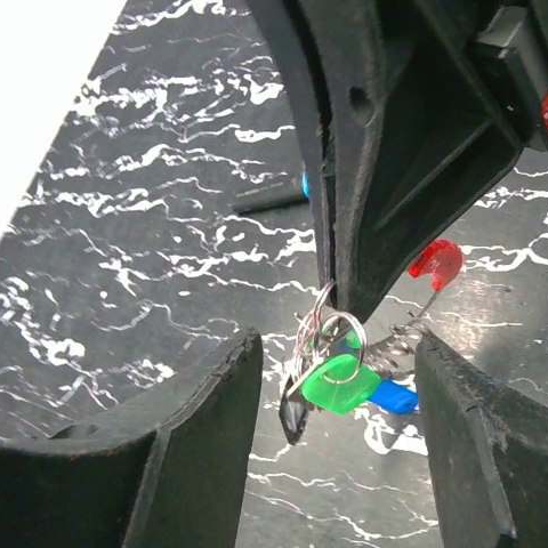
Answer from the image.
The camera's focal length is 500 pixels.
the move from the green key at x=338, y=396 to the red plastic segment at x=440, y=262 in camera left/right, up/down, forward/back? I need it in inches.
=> right by 1.8, then up by 1.9, then forward by 2.1
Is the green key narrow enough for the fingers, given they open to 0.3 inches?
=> no
